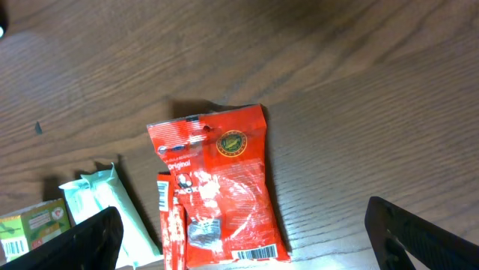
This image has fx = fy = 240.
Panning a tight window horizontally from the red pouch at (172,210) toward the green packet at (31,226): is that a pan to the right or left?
left
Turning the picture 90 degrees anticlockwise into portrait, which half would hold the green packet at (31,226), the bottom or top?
bottom
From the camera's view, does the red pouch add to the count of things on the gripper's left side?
yes
